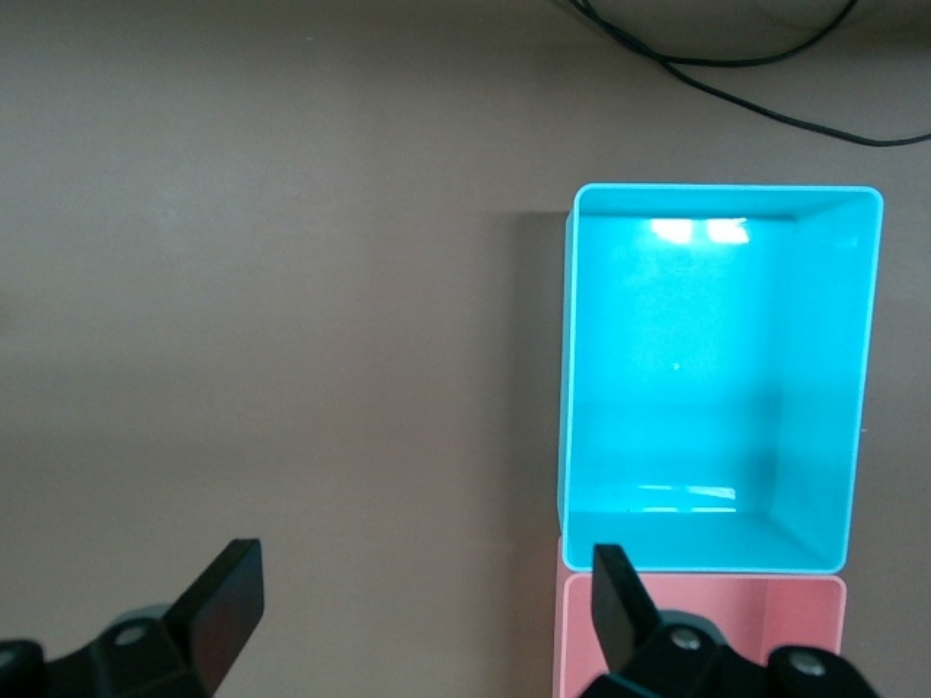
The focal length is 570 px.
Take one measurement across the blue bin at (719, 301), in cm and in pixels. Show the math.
Real span ~ 24.2 cm
Opposite edges: (563, 373), (864, 384)
Span in pixels = sqrt((864 - 563)**2 + (384 - 373)**2) = 301 px
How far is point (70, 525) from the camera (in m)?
0.583
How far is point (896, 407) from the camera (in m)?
0.559
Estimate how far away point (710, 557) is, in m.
0.484
